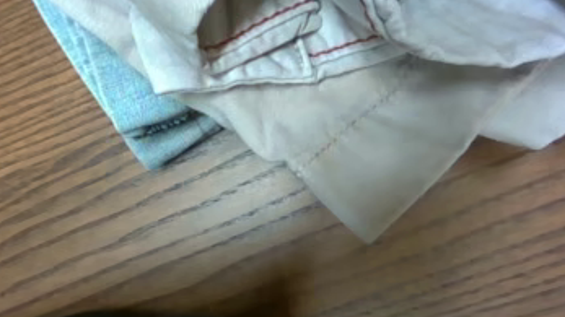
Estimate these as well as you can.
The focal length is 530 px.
farther from lens, the spot at pixel 13,7 or the spot at pixel 145,82	the spot at pixel 13,7
extra camera distance the spot at pixel 8,95 compared to the spot at pixel 536,7	9.4 cm
the spot at pixel 365,192 distance from viewpoint	13.8 cm
the spot at pixel 227,256 depth (from camera)	21.9 cm
distance from camera to the spot at pixel 482,5	13.7 cm
straight-line distance the spot at pixel 365,192 to the spot at pixel 482,5	5.3 cm
